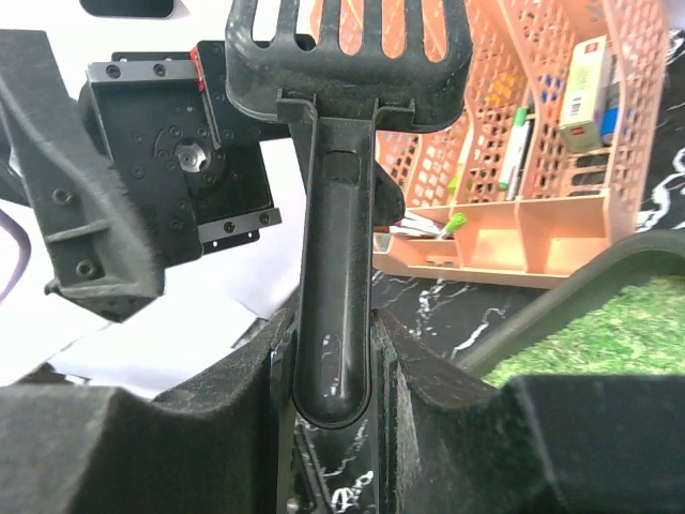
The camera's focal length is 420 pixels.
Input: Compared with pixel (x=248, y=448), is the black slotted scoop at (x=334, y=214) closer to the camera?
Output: no
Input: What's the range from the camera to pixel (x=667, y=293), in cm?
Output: approx. 37.1 centimetres
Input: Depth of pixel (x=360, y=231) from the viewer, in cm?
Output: approx. 14.1 centimetres
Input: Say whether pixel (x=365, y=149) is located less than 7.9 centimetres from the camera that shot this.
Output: no
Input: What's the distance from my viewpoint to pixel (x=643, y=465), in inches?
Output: approx. 1.3 inches
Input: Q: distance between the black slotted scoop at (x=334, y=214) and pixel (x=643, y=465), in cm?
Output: approx. 11.5 centimetres
